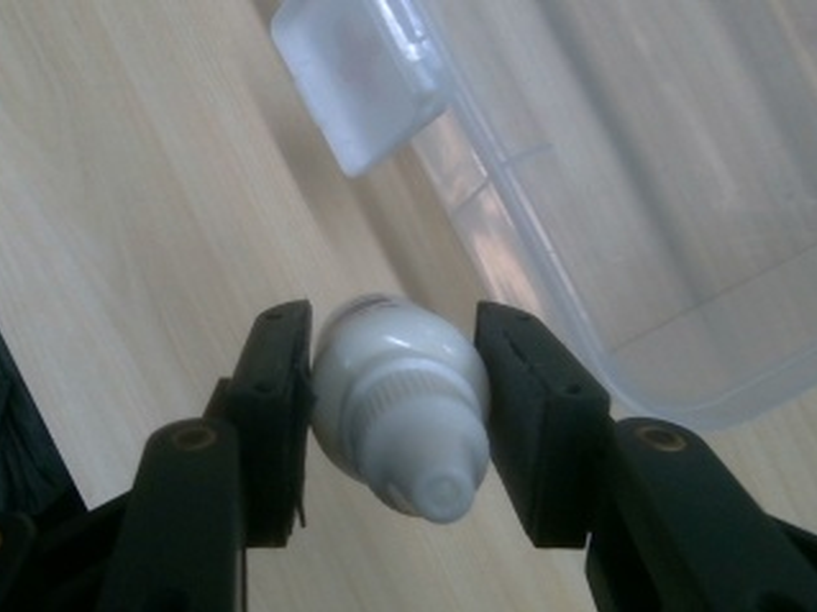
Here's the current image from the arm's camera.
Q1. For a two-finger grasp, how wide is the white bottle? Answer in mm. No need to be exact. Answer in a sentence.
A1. That'd be about 27 millimetres.

